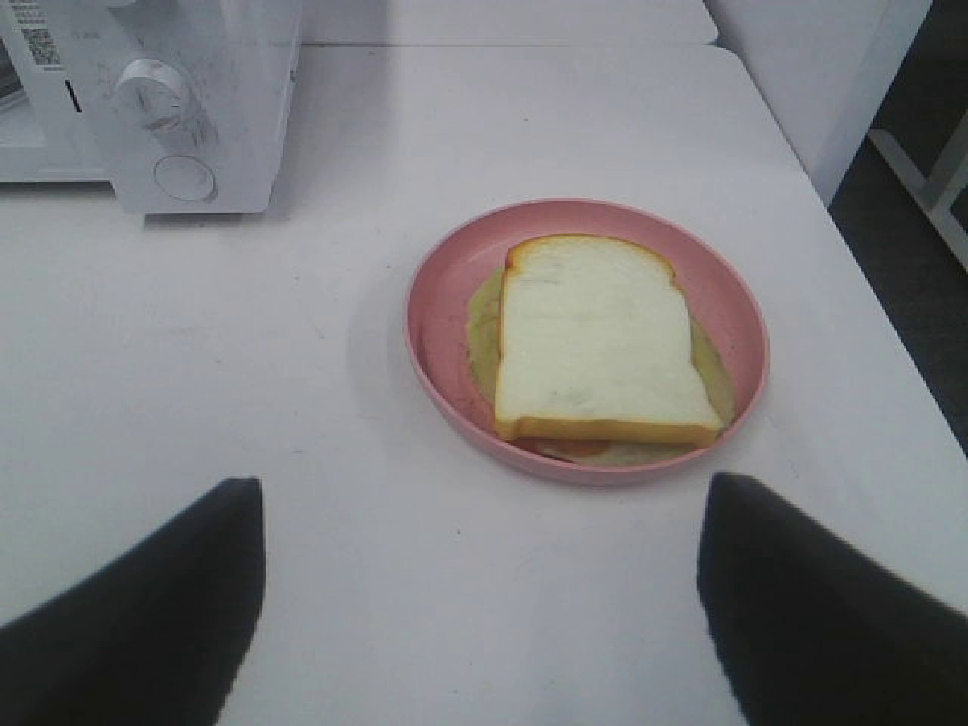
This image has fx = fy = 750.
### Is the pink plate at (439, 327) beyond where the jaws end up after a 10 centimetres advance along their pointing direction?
Yes.

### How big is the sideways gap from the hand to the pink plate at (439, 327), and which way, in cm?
The off-center distance of the pink plate at (439, 327) from the gripper centerline is 2 centimetres to the left.

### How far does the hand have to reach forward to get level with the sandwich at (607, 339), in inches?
Along where the gripper points, the separation between its tips and the sandwich at (607, 339) is 11 inches.

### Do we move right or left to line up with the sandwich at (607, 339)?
Relative to my fingers, the sandwich at (607, 339) is on my right.

